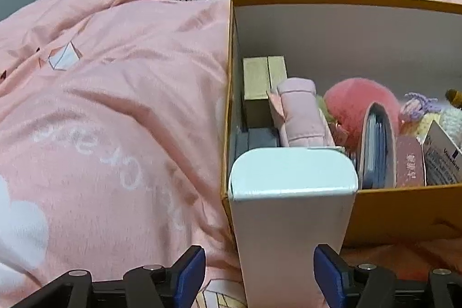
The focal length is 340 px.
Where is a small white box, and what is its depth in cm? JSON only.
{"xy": [291, 197], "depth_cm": 15.3}
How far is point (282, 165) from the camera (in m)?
0.162
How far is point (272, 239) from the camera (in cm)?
17.6
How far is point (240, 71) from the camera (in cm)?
32.3
